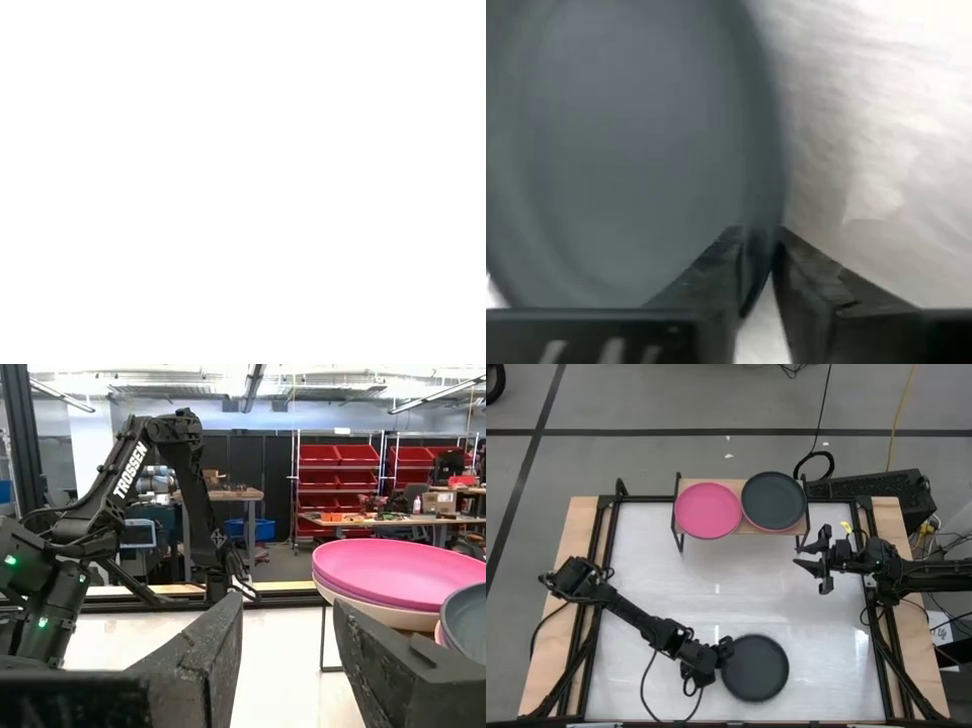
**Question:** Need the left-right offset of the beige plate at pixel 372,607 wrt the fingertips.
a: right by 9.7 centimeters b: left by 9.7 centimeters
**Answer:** a

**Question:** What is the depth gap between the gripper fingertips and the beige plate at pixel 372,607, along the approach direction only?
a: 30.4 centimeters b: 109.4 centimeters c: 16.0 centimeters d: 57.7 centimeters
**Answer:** c

